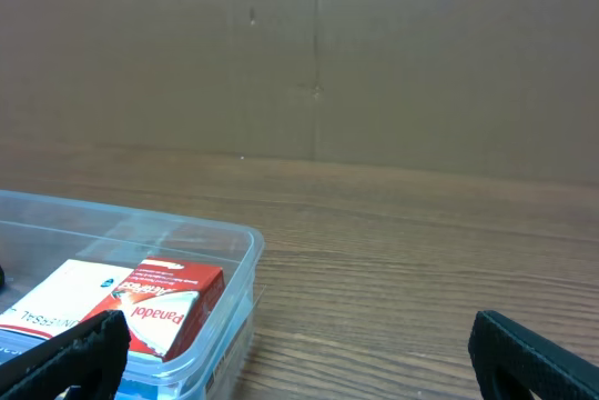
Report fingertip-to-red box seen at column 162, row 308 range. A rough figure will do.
The fingertips are 178mm from the red box seen at column 162, row 308.
